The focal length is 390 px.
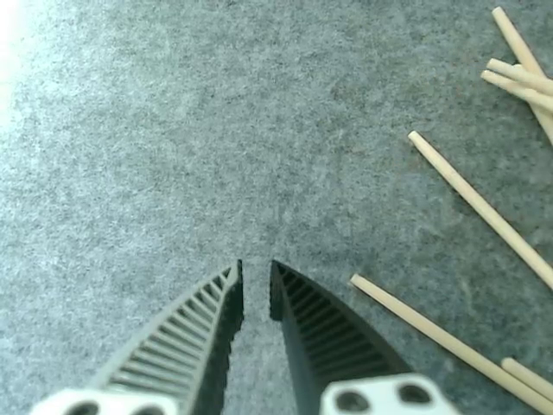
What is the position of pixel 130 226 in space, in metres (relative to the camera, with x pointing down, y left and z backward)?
(0.009, 0.072, -0.194)

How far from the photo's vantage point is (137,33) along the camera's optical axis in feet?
0.731

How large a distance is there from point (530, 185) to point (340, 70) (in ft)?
0.339

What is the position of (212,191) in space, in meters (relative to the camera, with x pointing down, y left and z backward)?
(-0.008, 0.031, -0.193)

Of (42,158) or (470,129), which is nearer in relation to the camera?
(470,129)

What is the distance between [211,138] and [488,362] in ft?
0.519

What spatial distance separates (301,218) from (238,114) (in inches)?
2.52

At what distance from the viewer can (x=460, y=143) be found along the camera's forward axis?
18.3 cm

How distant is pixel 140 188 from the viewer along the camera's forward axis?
0.651 ft

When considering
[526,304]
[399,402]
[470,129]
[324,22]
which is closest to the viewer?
[399,402]

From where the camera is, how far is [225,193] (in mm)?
192

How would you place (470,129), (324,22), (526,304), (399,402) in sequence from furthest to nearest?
(324,22) → (470,129) → (526,304) → (399,402)

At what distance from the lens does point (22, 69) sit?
0.227m

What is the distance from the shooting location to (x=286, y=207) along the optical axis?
0.186 m

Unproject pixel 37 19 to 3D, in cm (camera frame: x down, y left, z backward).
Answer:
(-11.4, 14.3, -23.5)

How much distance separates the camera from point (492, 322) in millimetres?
163

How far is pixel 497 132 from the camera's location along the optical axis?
182 mm

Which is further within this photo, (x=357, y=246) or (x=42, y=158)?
(x=42, y=158)

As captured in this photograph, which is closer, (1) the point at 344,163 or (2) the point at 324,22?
(1) the point at 344,163

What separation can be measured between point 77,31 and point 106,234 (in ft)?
0.410

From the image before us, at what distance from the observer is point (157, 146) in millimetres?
203

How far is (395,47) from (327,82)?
3.9 centimetres

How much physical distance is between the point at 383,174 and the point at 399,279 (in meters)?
0.049
